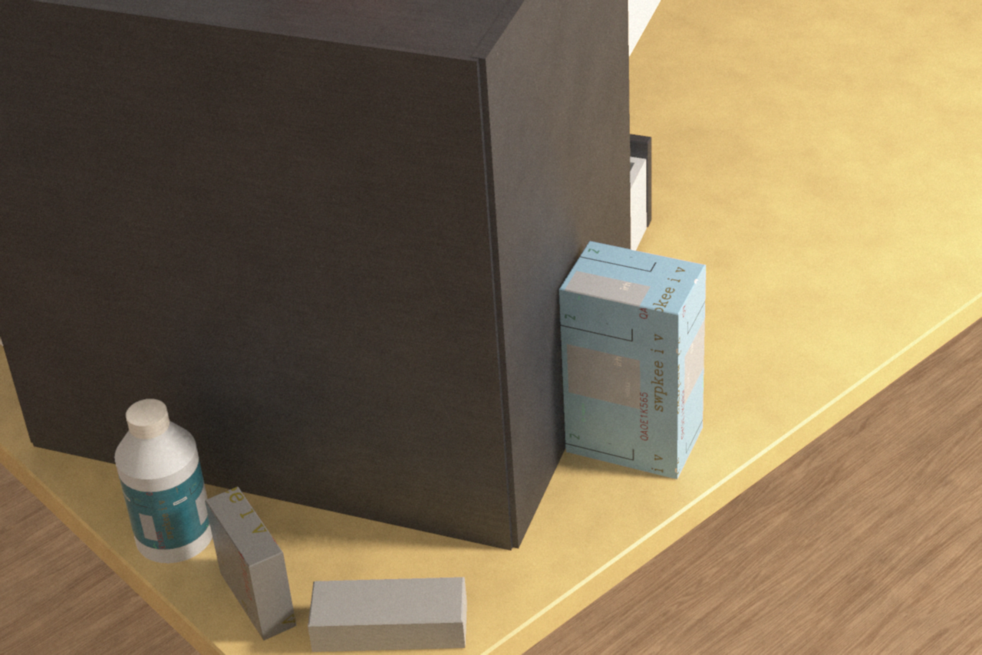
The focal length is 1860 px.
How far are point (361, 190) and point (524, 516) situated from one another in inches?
12.44

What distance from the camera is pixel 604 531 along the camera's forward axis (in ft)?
4.719

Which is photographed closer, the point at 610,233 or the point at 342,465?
the point at 342,465

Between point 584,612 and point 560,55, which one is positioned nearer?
point 560,55

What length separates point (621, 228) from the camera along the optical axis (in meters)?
1.566

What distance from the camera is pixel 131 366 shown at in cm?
144.5

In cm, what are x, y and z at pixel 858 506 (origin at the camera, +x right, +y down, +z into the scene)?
(50.3, 24.5, 254.6)

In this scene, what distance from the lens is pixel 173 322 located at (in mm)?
1397

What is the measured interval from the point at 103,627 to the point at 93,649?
37mm

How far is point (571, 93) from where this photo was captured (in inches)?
53.11

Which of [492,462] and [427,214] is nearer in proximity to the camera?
[427,214]

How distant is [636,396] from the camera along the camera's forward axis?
143.9cm

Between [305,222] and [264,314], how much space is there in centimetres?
10.1

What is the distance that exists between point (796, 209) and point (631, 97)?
0.254 metres

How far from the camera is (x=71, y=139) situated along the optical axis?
4.314 feet

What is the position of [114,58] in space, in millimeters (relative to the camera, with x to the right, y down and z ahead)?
(-253, -181, 1254)

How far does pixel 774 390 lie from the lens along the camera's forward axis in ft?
5.098
